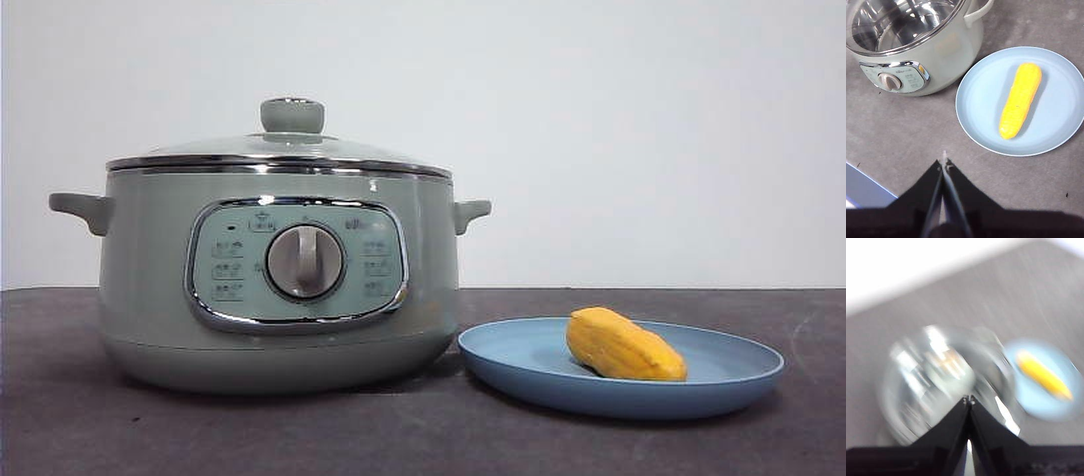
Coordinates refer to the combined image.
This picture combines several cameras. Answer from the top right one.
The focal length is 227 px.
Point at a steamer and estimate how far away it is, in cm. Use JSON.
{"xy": [914, 41], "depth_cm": 32.3}
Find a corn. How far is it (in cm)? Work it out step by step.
Pixel: (1020, 99)
Edges: (1006, 139), (1033, 63)
Span in pixels = sqrt((1033 - 1006)^2 + (139 - 63)^2) = 81 px
Actual span ≈ 13.0 cm
Depth = focal length * actual span / span in pixels = 227 * 13.0 / 81 = 36.4 cm
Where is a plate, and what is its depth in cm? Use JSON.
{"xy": [1066, 91], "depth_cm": 36.4}
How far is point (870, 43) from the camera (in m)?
0.441
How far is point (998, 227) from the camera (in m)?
0.053
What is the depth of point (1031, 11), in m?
0.464
